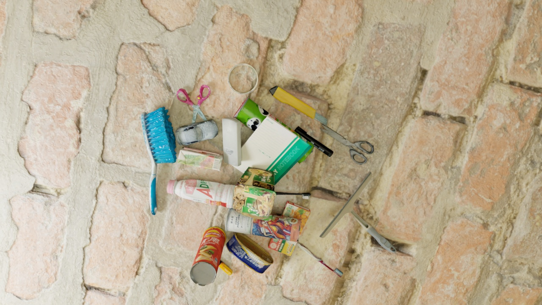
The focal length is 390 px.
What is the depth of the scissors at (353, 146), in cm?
113.5
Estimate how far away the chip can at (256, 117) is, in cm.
109.1
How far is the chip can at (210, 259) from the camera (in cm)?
108.6
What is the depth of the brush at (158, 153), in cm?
110.9
